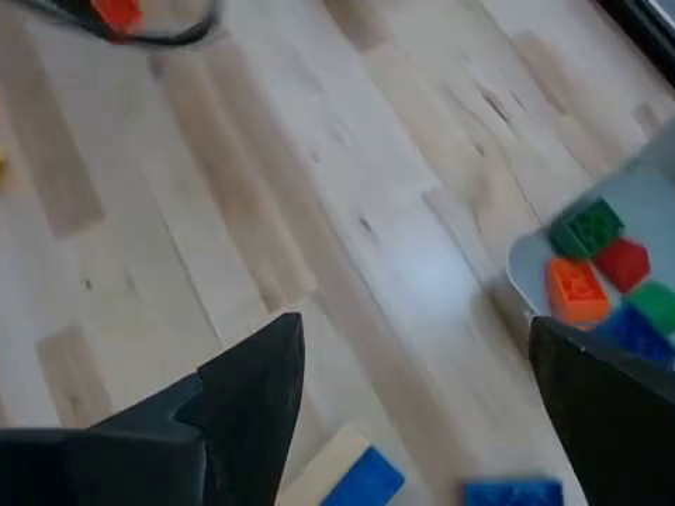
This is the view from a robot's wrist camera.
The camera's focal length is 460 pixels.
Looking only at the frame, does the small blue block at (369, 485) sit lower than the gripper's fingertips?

Yes.

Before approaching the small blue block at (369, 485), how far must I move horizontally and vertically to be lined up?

Just 1.7 cm to the left and 19.9 cm down.

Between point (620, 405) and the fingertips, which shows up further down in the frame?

In the frame, point (620, 405) appears further down.

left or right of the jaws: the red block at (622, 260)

I'd say right.

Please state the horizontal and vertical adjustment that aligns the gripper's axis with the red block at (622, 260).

To line the gripper up with the red block at (622, 260) in its own frame, it should move 17.3 cm to the right and 6.8 cm down.

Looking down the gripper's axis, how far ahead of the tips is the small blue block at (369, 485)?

About 13.9 cm along the axis.

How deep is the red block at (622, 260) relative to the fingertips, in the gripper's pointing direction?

22.4 cm in the pointing direction.

